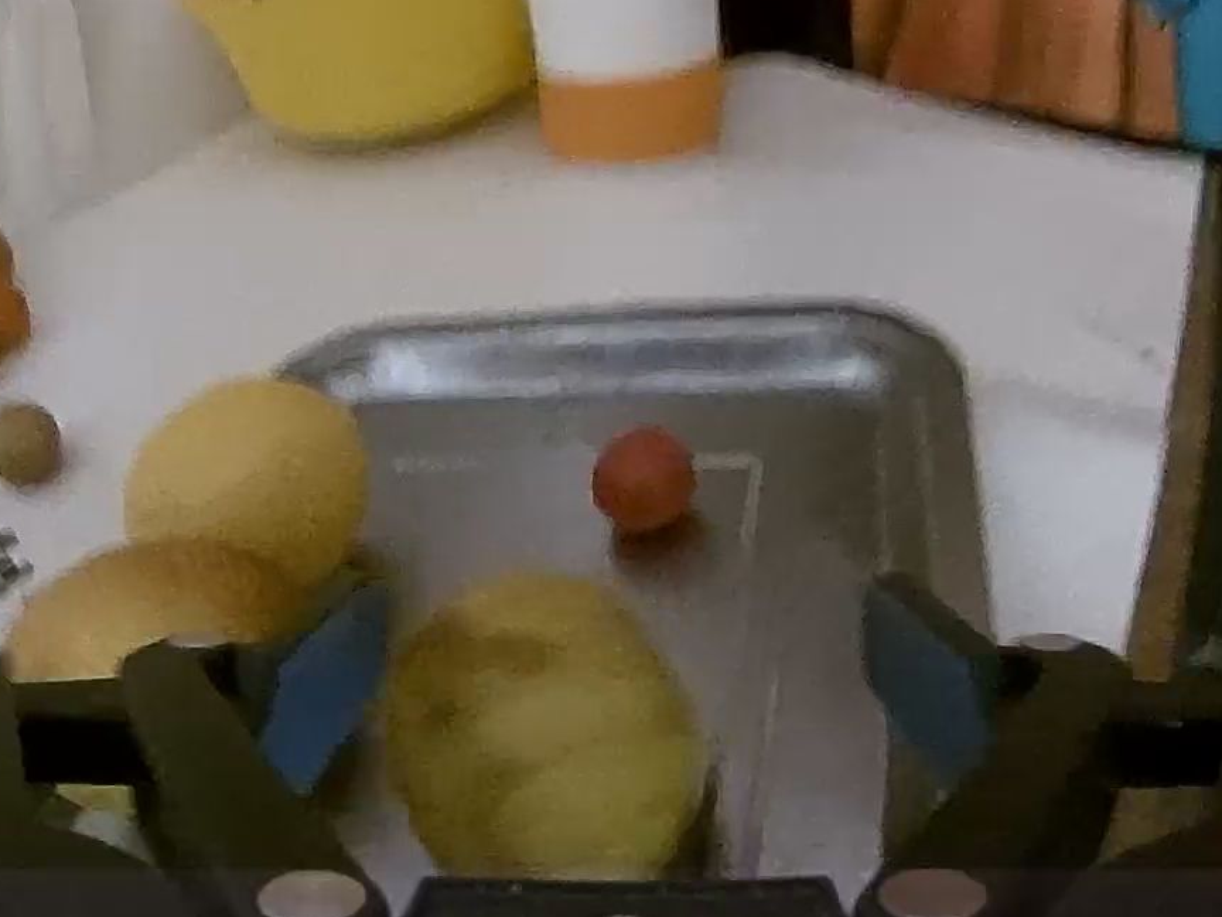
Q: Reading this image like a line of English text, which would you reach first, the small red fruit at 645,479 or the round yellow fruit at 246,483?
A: The round yellow fruit
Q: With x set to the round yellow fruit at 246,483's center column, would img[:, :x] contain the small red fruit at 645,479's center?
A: No
